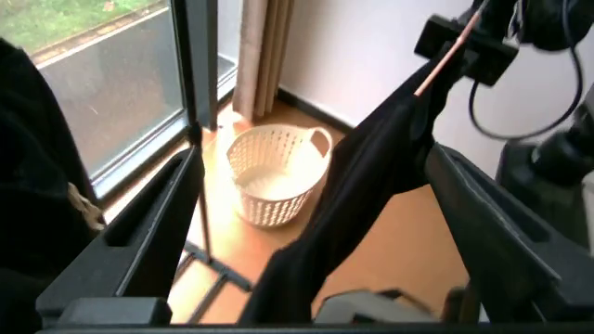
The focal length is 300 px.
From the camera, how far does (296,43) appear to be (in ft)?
4.798

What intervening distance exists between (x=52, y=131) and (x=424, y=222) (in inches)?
60.53

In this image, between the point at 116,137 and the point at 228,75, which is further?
the point at 228,75

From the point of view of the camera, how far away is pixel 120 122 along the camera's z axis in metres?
1.254

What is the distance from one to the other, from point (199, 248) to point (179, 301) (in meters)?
0.212

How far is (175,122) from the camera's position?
5.120 feet

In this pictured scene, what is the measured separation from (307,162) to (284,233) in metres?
0.337

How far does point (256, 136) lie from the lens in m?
1.325

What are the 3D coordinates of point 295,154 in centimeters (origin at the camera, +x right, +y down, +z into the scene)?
(0.6, -5.8, 138.8)

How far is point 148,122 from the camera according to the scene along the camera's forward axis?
4.616 feet

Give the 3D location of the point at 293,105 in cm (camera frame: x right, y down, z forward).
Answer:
(-0.3, -35.7, 174.5)

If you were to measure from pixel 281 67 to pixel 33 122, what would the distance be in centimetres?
132.7

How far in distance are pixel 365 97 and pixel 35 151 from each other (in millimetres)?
1411

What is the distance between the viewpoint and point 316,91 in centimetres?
161.9

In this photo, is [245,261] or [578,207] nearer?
[578,207]

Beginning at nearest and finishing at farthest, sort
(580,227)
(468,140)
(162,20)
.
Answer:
(580,227) → (162,20) → (468,140)

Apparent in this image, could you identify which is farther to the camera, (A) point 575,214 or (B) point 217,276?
(B) point 217,276

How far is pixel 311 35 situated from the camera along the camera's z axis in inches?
55.45

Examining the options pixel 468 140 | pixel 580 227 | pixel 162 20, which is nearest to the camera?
pixel 580 227

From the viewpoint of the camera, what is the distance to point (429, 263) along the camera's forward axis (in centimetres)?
139.5

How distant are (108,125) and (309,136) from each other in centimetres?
82.2

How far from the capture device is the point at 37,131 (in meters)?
0.369

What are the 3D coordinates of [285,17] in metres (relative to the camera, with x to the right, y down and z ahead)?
(-0.038, -0.644, 1.288)
